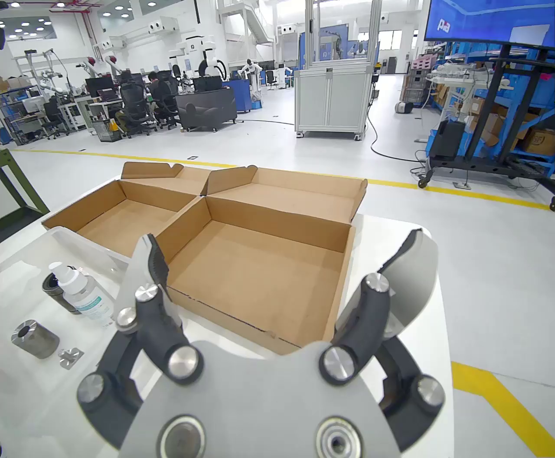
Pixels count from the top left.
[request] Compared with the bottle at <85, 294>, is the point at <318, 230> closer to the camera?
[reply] no
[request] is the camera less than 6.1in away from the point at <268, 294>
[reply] no
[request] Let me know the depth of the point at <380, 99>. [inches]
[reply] 171.2in
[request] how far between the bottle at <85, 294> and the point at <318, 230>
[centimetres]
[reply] 36.3cm
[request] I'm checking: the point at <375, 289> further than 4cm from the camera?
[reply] yes
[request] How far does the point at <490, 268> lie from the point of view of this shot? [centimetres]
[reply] 97.9cm
